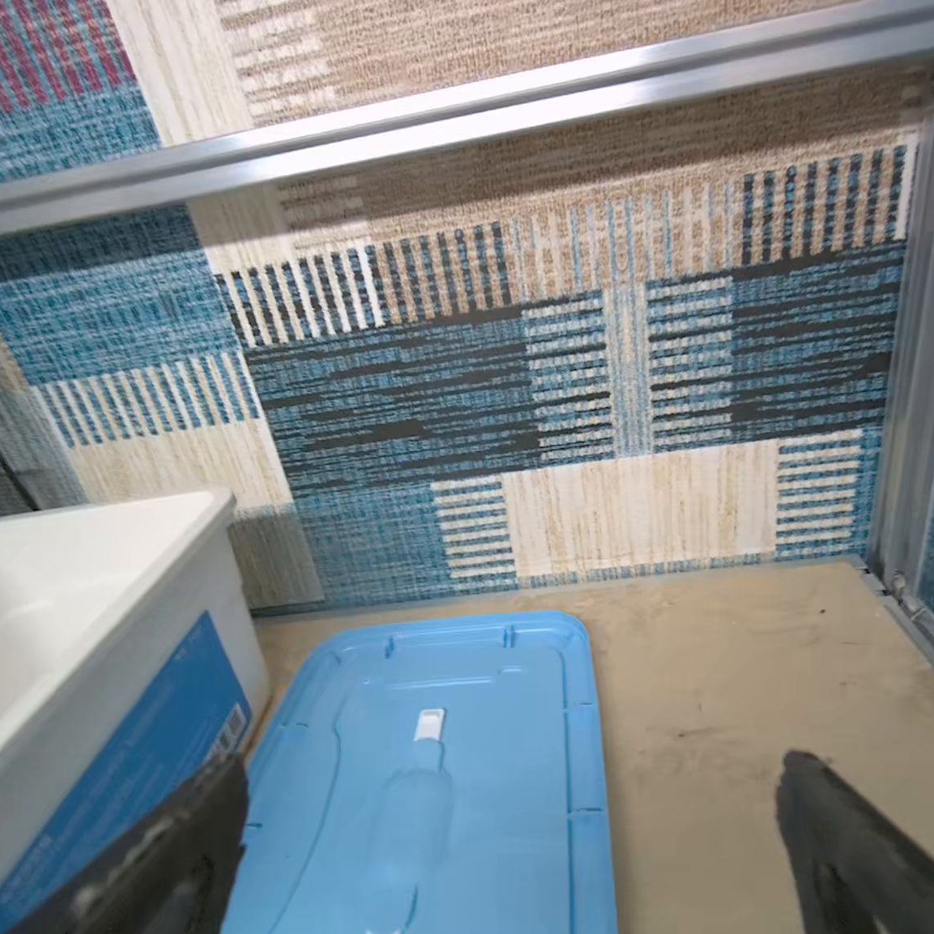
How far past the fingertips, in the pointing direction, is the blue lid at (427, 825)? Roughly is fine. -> 15 cm
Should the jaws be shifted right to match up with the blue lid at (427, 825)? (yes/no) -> No
